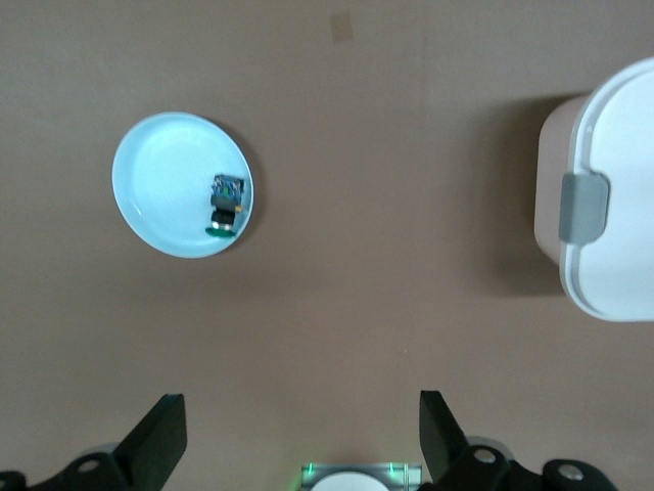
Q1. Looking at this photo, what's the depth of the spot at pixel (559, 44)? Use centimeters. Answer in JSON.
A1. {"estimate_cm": 44.7}

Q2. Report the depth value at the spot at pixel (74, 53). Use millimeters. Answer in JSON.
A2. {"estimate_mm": 484}

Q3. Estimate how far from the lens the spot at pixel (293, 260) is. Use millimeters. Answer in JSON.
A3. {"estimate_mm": 547}

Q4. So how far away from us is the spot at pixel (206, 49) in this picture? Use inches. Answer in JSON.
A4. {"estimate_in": 18.6}

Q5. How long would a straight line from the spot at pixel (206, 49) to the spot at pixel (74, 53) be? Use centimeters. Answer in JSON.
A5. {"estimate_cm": 16.8}

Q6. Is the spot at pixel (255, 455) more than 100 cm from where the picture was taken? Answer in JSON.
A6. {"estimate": false}

